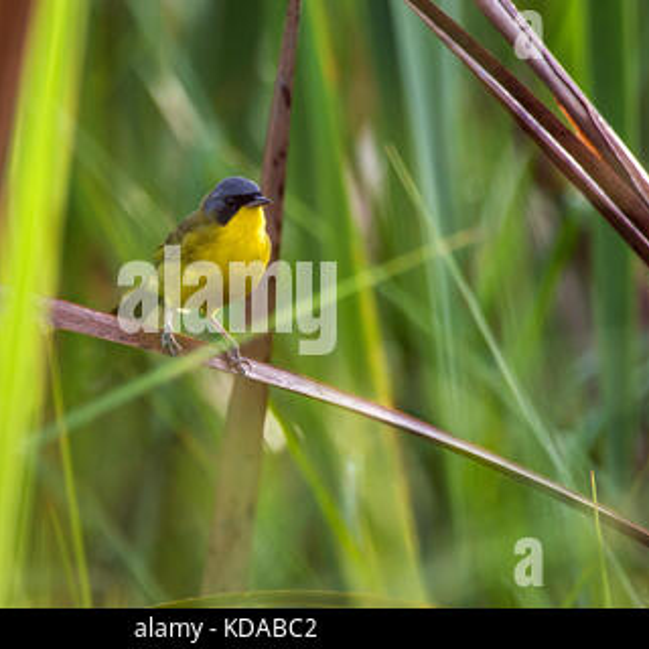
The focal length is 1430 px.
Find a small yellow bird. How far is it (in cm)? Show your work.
Pixel: (220, 246)
Edges: (177, 353), (246, 179)
Span in the image = sqrt((246 - 177)**2 + (353 - 179)**2) = 187 px
Real span ~ 8.2 cm
Depth = focal length * real span / span in the image = 1430 * 8.2 / 187 = 62.7 cm
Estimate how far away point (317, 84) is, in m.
0.52
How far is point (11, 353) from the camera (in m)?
0.38
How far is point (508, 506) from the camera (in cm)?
55.9
